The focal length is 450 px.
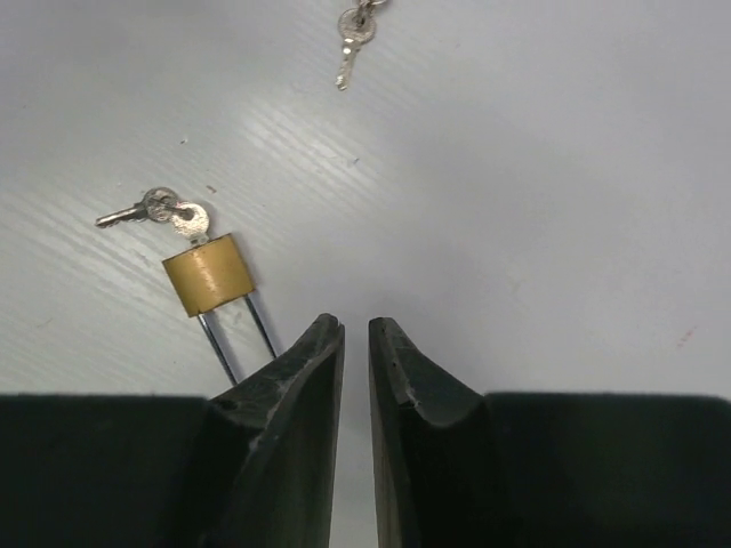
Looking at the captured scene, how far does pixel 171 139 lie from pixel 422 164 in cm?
10.7

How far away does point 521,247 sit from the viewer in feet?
0.68

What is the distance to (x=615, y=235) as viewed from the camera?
0.696ft

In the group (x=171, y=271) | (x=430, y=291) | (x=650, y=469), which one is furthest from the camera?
(x=430, y=291)

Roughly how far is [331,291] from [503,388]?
0.09 meters

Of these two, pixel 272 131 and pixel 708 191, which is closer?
pixel 272 131

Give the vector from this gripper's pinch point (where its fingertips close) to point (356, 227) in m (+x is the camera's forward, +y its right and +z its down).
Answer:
(0.048, 0.000, -0.037)

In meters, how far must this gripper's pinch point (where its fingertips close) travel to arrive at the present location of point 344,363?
0.06

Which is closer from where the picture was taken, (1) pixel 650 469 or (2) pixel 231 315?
(1) pixel 650 469

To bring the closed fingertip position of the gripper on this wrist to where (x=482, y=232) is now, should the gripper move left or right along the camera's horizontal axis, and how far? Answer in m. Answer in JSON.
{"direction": "right", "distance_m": 0.057}

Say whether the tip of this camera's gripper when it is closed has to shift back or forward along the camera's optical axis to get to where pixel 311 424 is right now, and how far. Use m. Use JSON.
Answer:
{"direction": "back", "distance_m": 0.076}

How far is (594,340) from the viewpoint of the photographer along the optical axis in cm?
21.5

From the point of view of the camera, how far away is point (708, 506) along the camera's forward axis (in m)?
0.03

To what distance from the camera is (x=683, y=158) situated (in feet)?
0.70

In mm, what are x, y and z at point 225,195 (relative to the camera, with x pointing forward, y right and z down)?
(190, -58, -32)

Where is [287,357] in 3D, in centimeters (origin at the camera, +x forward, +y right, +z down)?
(10.2, -1.7, 2.0)

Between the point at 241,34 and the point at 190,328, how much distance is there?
0.13 metres

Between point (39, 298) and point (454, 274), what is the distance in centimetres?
17.8

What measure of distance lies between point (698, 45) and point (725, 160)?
56 millimetres

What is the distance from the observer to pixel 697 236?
0.22 meters

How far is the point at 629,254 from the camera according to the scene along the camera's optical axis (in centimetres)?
21.4

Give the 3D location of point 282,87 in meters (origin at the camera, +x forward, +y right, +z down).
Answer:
(0.189, -0.034, -0.078)

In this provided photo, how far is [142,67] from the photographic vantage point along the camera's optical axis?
0.18 meters

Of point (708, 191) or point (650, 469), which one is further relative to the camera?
point (708, 191)

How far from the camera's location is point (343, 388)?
203 millimetres

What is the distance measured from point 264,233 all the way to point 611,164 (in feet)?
0.54

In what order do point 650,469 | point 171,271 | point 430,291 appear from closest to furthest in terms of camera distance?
point 650,469 → point 171,271 → point 430,291
